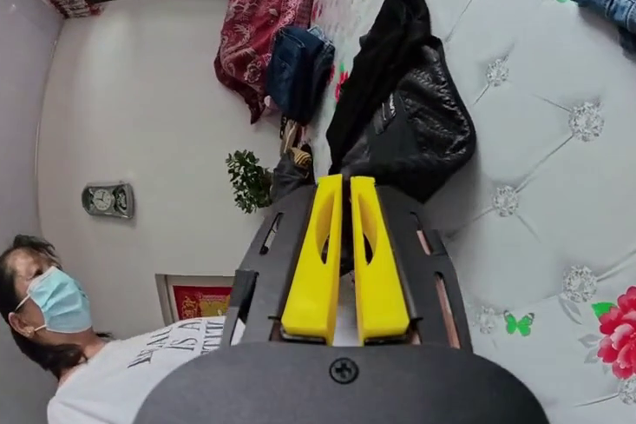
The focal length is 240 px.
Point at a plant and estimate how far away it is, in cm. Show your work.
Pixel: (252, 183)
Opposite edges: (244, 150), (257, 208)
Apparent size = sqrt((257 - 244)**2 + (208 - 150)**2) = 59 px
Actual size ~ 35.4 cm
Distance from the camera = focal length * actual size / apparent size = 240 * 35.4 / 59 = 144.0 cm
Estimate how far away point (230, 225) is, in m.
1.835
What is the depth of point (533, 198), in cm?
18.7
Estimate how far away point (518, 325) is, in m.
0.179
